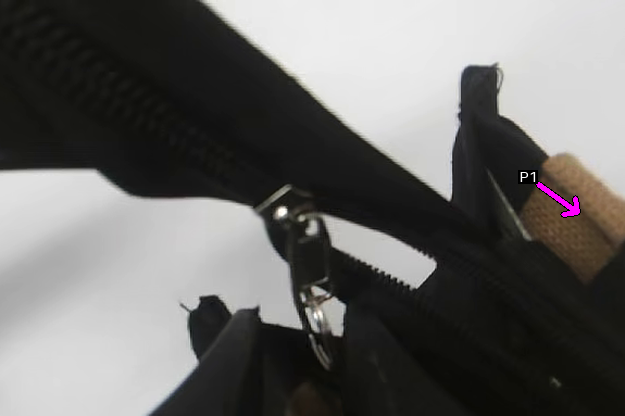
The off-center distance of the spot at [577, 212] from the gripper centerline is 2.8 inches to the right.
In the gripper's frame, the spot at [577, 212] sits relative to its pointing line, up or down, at 0.9 inches up.
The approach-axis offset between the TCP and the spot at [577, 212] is 1.0 inches.
